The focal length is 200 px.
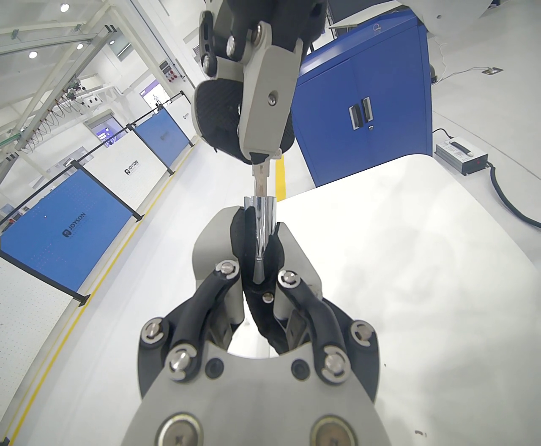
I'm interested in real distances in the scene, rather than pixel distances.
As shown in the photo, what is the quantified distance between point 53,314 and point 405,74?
3.77m

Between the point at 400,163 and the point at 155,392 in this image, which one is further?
the point at 400,163

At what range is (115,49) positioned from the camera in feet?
15.15

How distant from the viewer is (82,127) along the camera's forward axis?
4.64 m

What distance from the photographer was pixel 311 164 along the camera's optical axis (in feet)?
3.66

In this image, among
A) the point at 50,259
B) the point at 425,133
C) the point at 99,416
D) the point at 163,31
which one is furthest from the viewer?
the point at 163,31

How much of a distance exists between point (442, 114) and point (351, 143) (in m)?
1.16

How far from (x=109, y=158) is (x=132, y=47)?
365.6 centimetres

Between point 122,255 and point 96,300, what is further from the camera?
point 122,255

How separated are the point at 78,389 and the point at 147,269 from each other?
1082 millimetres

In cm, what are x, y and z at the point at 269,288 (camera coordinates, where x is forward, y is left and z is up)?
(10.6, -0.6, -3.2)

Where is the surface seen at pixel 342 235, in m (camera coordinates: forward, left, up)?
(0.439, -0.184, -0.018)

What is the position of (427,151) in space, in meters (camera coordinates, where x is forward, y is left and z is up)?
(1.023, -0.895, 0.397)

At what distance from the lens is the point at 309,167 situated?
1130 mm

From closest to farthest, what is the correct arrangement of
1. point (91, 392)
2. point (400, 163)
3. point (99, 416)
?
1. point (400, 163)
2. point (99, 416)
3. point (91, 392)

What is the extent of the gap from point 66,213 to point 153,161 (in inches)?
74.74

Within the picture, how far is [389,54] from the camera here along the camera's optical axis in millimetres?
766

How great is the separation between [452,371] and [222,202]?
7.091 feet

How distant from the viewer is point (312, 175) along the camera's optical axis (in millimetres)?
1162

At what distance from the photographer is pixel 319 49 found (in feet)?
3.37

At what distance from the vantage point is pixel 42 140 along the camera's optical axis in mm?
3942

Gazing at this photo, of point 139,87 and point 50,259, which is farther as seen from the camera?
point 139,87

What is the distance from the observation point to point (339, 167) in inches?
43.88
